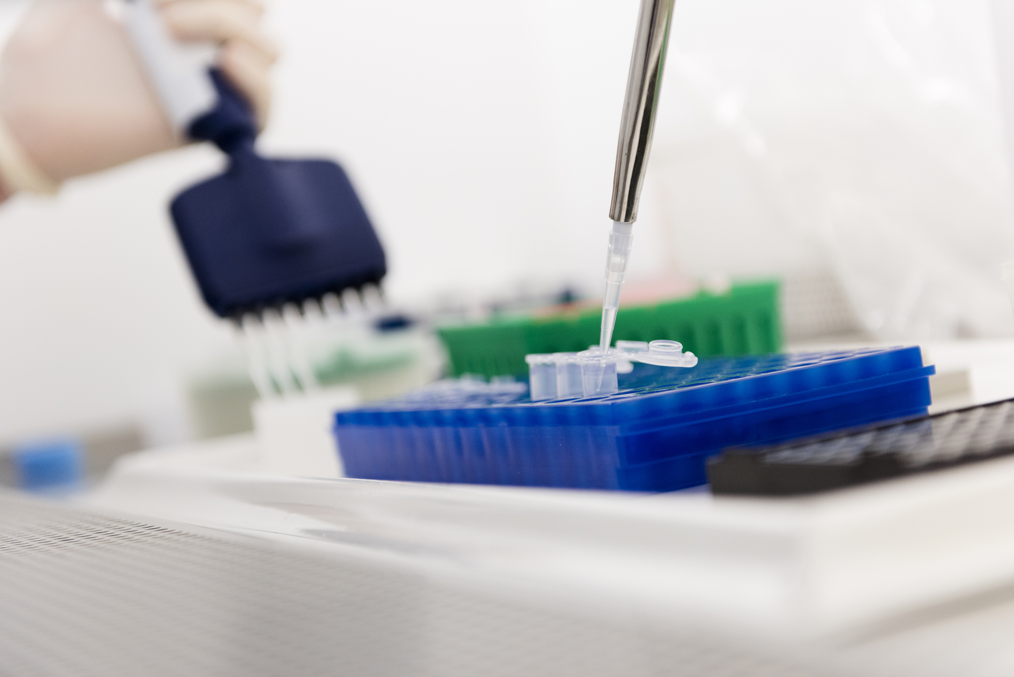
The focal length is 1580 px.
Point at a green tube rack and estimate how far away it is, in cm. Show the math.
Pixel: (633, 323)
Opposite edges: (447, 348), (779, 314)
Size in pixels = √((779 - 447)² + (348 - 314)²) = 334 px
Real size ≈ 10.5 cm
Depth = focal length × real size / size in pixels = 1580 × 10.5 / 334 = 49.7 cm
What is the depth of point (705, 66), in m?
0.640
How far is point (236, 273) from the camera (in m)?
0.503
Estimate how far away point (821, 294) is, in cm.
63.7
